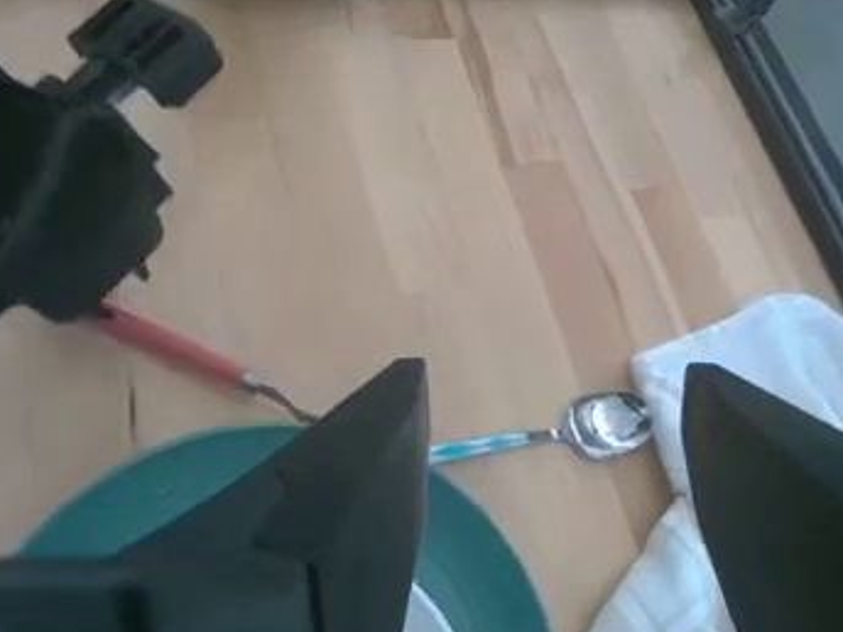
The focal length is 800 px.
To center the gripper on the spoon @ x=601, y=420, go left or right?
Right, as far as I can tell.
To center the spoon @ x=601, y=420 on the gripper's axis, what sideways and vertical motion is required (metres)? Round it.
It's 0.05 metres right and 0.17 metres down in the gripper's frame.
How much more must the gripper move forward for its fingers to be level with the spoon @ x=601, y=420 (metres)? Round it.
0.29 metres more.
